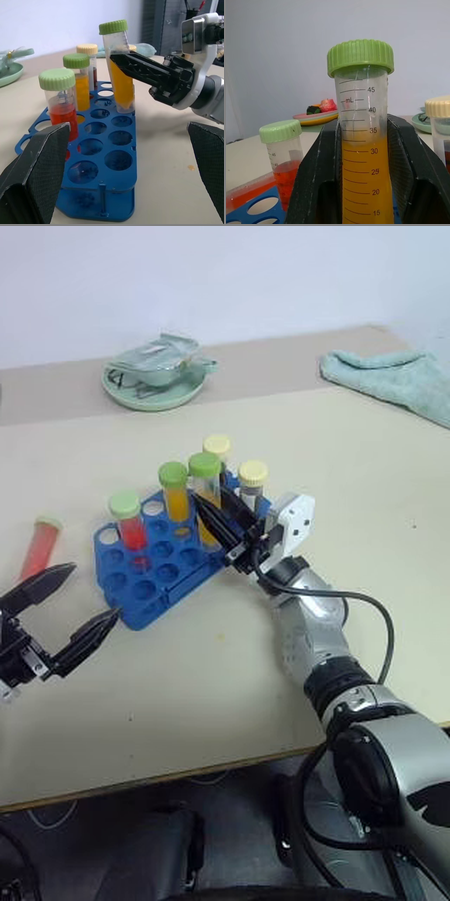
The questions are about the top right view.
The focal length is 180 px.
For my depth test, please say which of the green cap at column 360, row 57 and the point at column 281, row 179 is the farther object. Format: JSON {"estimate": "point at column 281, row 179"}
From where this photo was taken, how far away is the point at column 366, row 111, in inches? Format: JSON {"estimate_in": 3.2}
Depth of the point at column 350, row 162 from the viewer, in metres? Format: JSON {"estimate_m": 0.086}
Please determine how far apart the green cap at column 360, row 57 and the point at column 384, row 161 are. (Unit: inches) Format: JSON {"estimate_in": 1.9}
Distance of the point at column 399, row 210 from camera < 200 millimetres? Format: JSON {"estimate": true}
